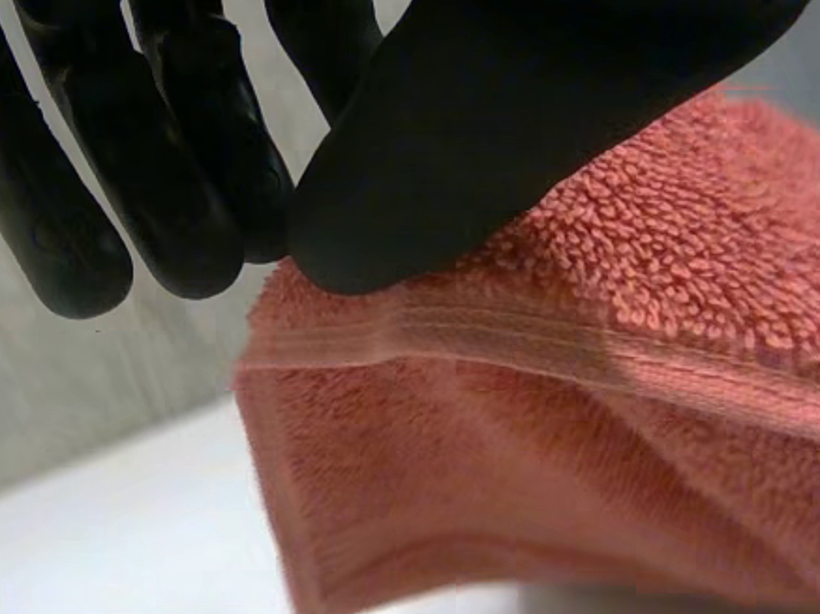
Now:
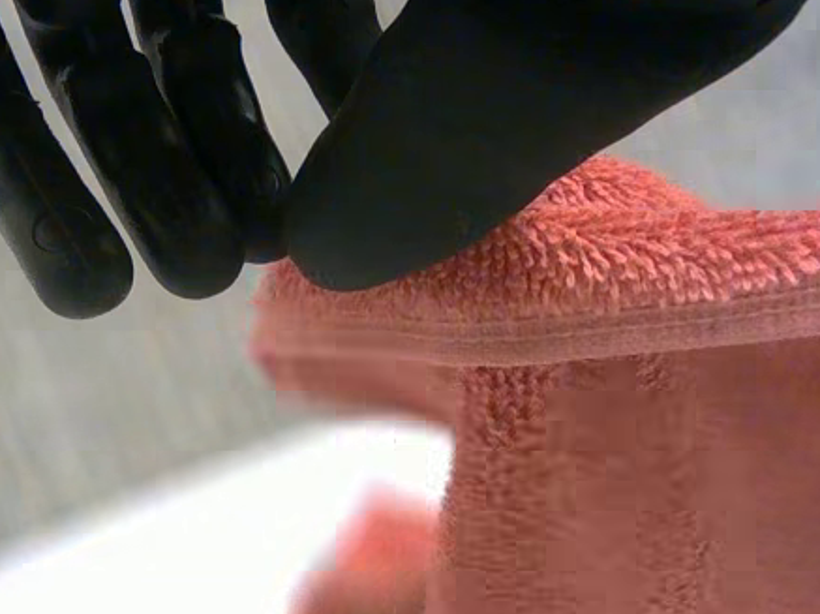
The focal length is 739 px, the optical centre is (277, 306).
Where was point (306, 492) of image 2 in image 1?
out of view
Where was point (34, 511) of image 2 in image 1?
out of view
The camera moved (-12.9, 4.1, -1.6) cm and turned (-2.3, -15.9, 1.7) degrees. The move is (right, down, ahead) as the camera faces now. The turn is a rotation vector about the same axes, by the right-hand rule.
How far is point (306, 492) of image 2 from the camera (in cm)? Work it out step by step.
Same point in image 1: out of view, so can't triangulate
Estimated depth ≈ 56.8 cm
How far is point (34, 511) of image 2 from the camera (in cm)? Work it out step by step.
Same point in image 1: out of view, so can't triangulate
Estimated depth ≈ 68.7 cm
